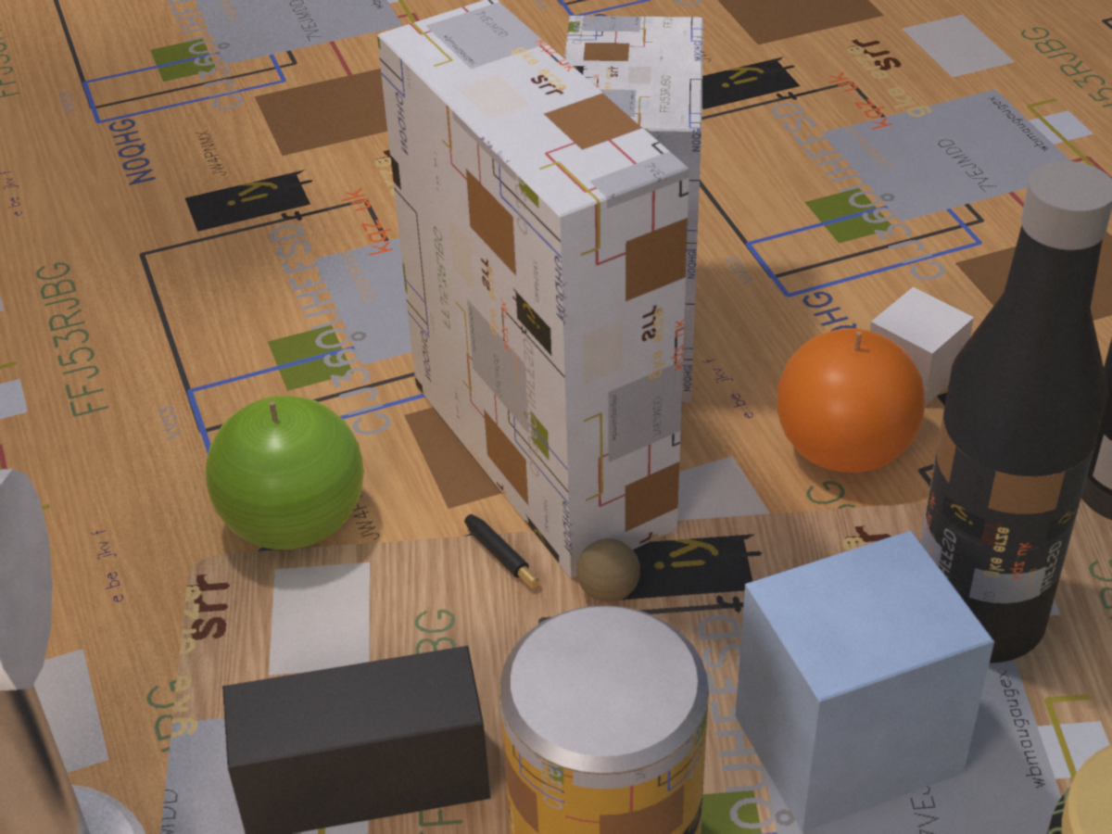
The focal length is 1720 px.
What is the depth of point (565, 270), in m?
0.661
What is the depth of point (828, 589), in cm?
66.3
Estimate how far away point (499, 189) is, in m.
0.685
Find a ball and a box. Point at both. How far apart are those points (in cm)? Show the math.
Ball: pixel (608, 570), depth: about 75.4 cm
Box: pixel (540, 274), depth: about 68.0 cm
Gap in the image plane: about 12.7 cm
Depth gap = 75.4 - 68.0 = 7.4 cm
Distance = sqrt(gap in the image plane^2 + depth gap^2) = sqrt(12.7^2 + 7.4^2) = 14.7 cm
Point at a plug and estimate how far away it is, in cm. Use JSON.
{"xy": [500, 549], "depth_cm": 78.7}
